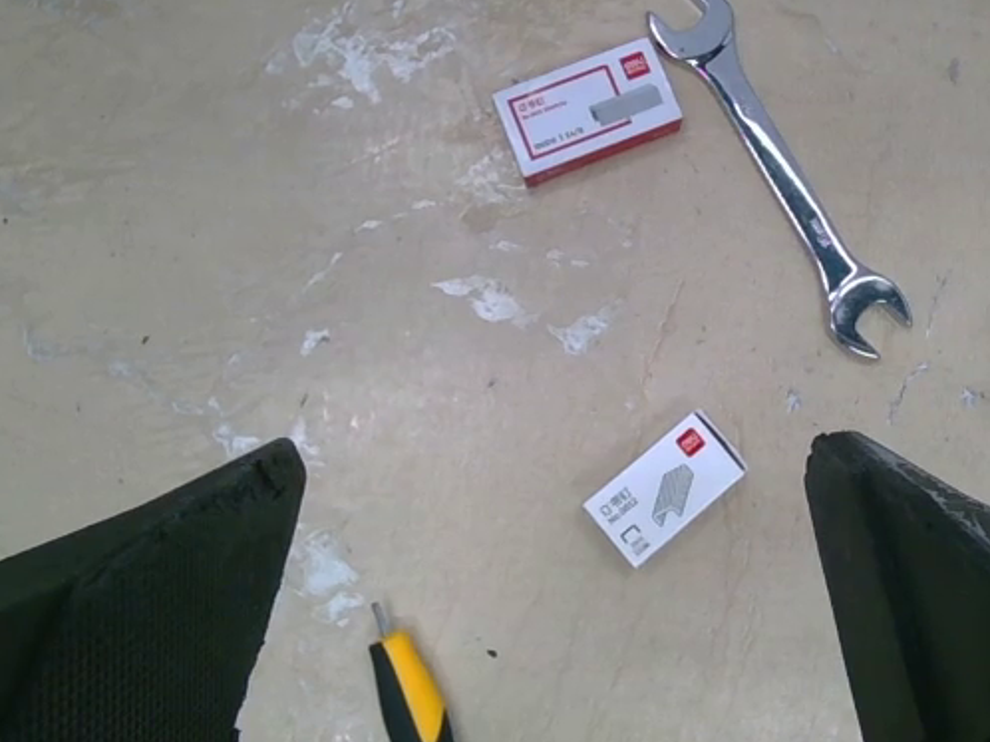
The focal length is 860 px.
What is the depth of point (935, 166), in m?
0.354
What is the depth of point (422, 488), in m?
0.331
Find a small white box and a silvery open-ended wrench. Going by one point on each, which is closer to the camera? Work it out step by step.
Small white box: at (672, 482), depth ≈ 31.9 cm
Silvery open-ended wrench: at (702, 48), depth ≈ 35.3 cm
Compare the depths: 31.9 < 35.3
Answer: small white box
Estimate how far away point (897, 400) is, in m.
0.341
